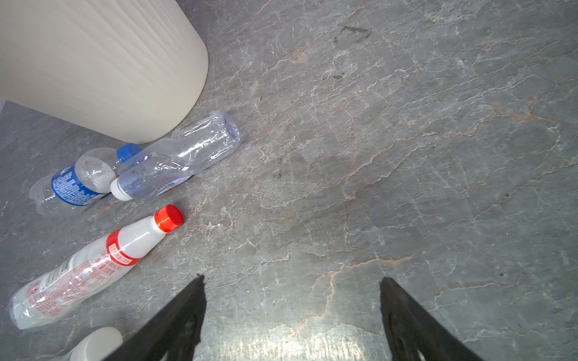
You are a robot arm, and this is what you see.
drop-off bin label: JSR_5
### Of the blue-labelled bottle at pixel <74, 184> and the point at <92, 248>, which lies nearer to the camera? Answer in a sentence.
Pretty sure it's the point at <92, 248>.

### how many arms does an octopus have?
An octopus has eight arms.

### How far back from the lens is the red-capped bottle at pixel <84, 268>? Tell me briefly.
Maybe 23.4 centimetres.

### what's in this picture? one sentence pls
Plastic bottles lie on a grey stone-look surface beside a large cream ribbed container, with two dark gripper fingers at the bottom edge.

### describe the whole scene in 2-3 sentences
A grey, veined stone-look surface fills most of the view, and its right side is empty. On the left are clear plastic bottles, one with a red cap and another with a blue label, next to a cream ribbed container at the top left. Part of a white rounded object shows at the bottom left, and two dark gripper fingers reach in from the bottom.

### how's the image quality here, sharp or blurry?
The surface and bottles are fairly clear, but the dark gripper fingers at the bottom are blurred.

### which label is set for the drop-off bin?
The drop-off bin label is JSR_5.

